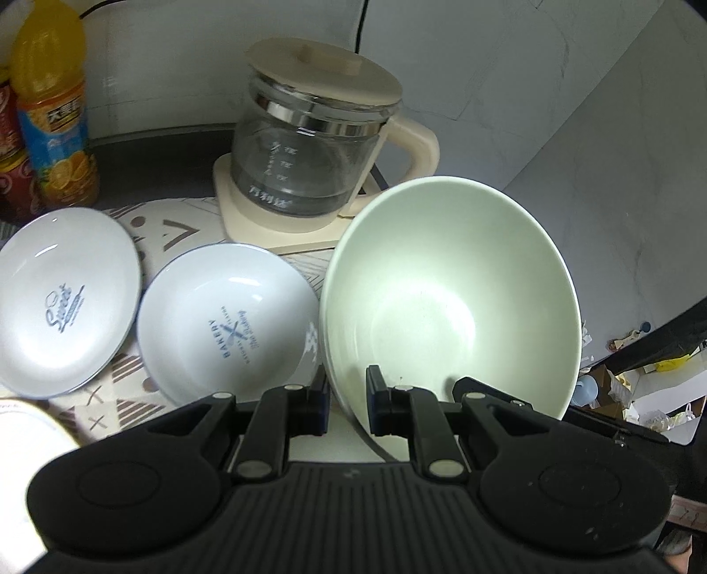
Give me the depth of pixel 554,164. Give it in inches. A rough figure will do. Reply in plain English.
Pixel 554,164 appears at a camera distance of 29 in.
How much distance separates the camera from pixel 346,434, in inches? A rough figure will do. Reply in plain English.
From the viewpoint of this photo, pixel 346,434 is 12 in away.
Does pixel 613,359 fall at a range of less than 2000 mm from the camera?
Yes
